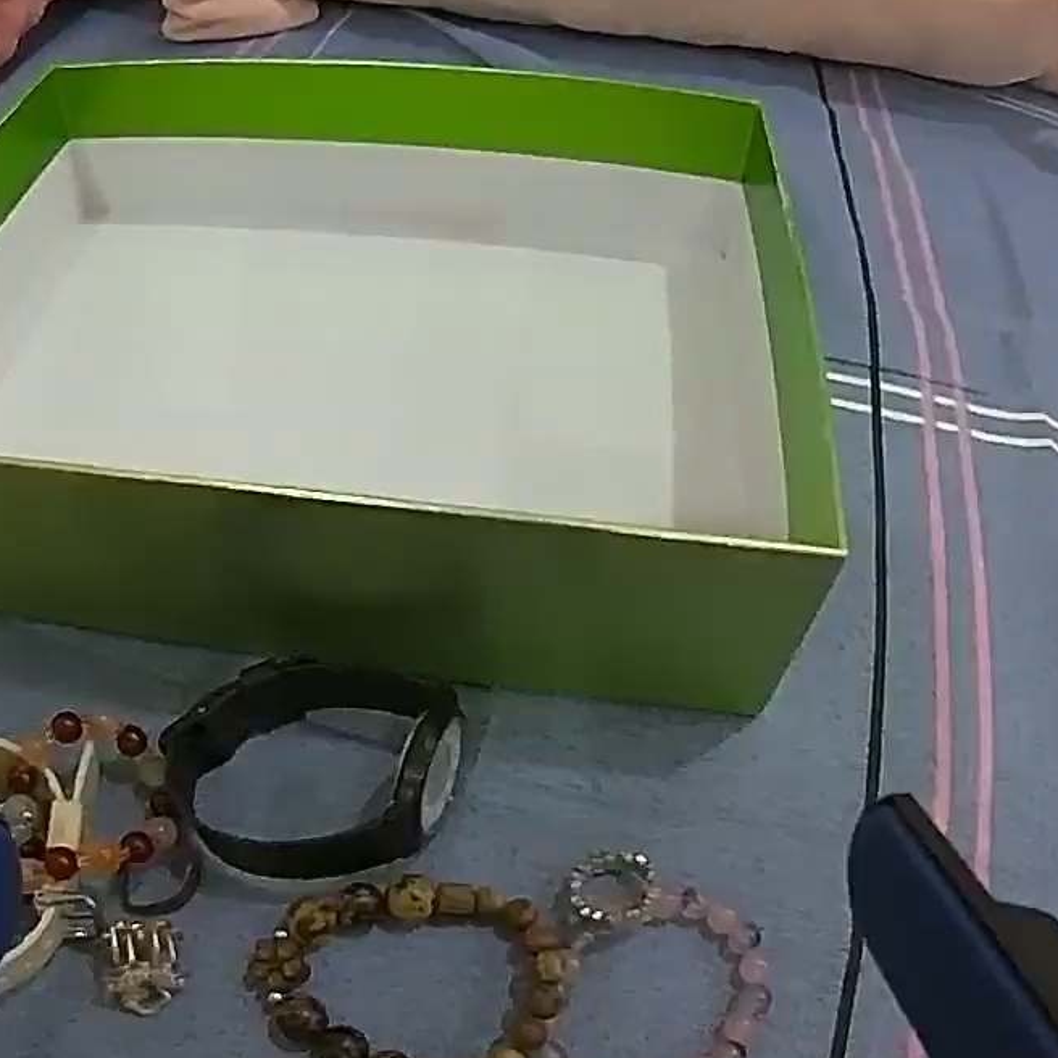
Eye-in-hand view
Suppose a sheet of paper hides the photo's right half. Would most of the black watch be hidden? no
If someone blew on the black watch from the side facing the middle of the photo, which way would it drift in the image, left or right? left
